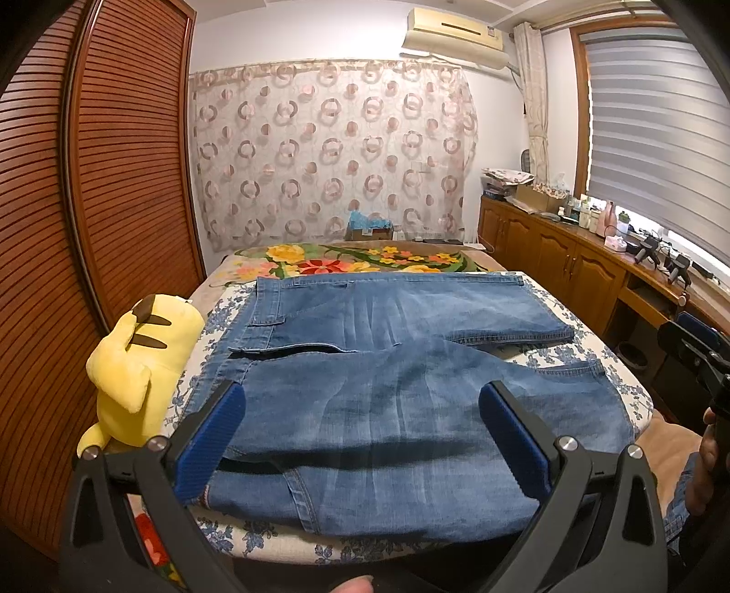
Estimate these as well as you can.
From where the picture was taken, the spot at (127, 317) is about 45.6cm away.
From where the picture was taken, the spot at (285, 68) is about 147.6cm away.
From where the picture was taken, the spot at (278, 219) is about 206.7cm away.
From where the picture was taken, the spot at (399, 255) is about 144.7cm away.
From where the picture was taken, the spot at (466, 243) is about 236.2cm away.
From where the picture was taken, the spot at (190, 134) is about 157.7cm away.
